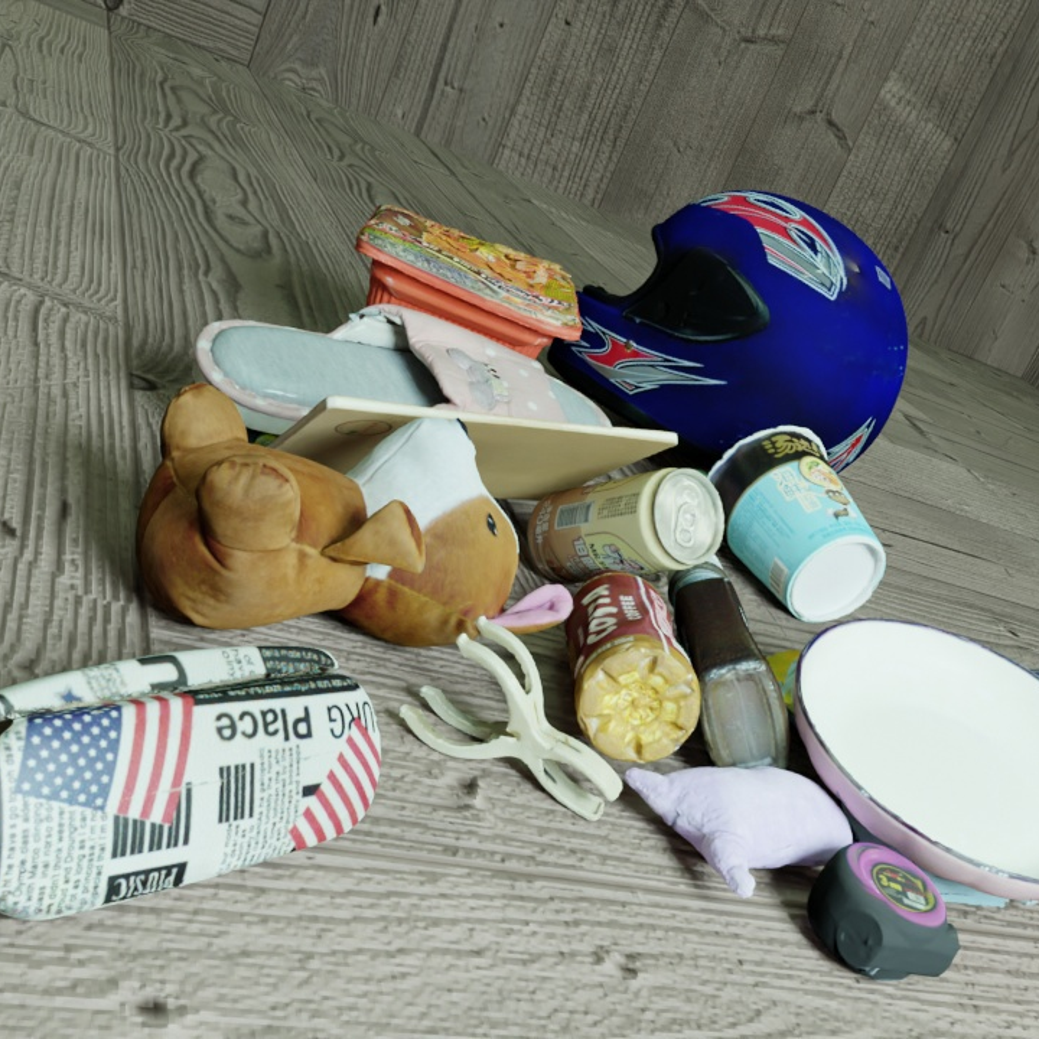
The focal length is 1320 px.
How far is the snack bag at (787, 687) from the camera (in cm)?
71.7
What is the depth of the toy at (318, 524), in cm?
62.7
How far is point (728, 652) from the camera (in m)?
0.71
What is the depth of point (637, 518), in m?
0.75
